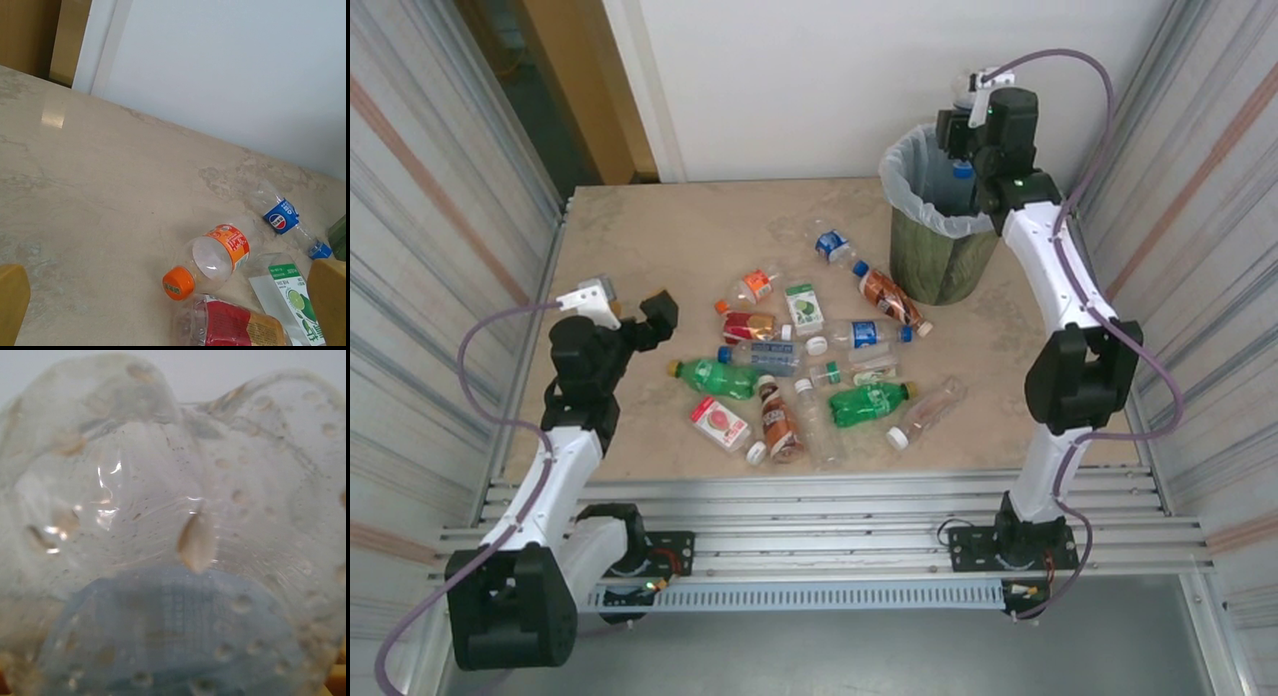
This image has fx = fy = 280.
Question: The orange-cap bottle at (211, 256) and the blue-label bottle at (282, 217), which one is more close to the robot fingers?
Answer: Closest is the orange-cap bottle.

